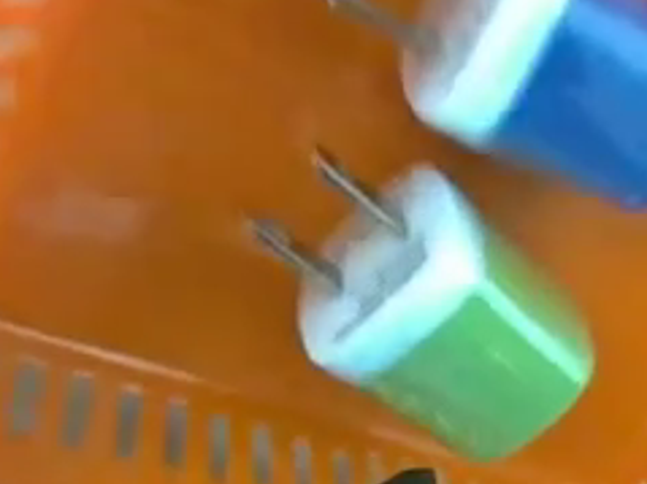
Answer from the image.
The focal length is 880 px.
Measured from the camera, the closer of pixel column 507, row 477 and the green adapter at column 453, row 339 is the green adapter at column 453, row 339.
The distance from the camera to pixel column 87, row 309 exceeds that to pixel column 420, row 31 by 20 millimetres.
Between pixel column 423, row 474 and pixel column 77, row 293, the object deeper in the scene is pixel column 77, row 293.
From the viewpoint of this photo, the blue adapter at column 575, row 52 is 103 millimetres away.
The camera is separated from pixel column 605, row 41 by 103 millimetres.
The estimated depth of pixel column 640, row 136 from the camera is 109 millimetres.
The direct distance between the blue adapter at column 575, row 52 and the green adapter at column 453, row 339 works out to 43 millimetres.
